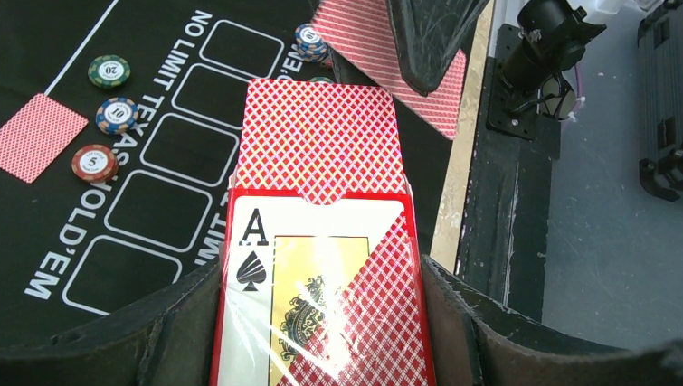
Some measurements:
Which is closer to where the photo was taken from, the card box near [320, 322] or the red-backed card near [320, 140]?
the card box

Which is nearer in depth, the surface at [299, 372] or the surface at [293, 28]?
the surface at [299, 372]

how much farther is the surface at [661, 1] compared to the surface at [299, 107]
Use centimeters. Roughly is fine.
approx. 49 centimetres

